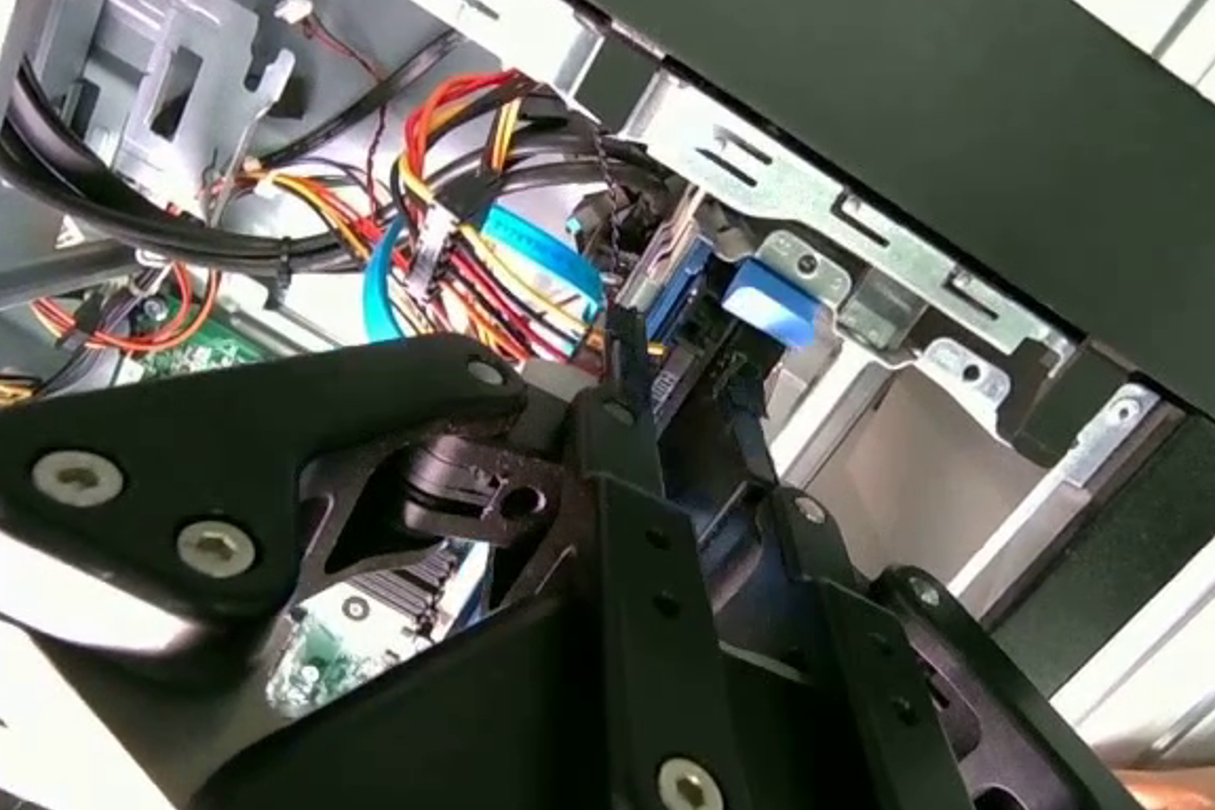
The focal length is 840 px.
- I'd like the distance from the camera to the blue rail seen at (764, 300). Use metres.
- That's 0.146m.
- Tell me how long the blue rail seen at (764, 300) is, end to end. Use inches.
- It measures roughly 0.7in.
